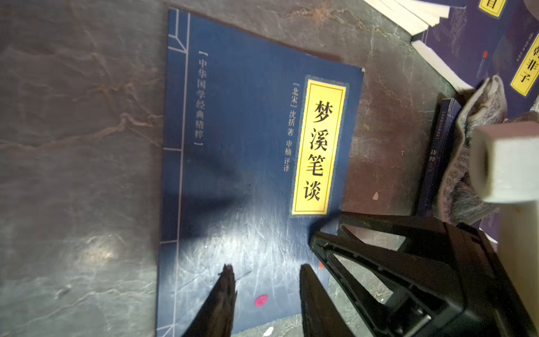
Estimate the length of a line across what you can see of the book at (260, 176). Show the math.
Physical span ≈ 14.2 cm
Endpoints: (162, 172), (345, 180)
Span in pixels = √((345 - 162)² + (180 - 172)²) = 183 px
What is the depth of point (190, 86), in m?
0.111
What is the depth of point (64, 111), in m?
0.090
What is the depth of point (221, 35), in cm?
11.6
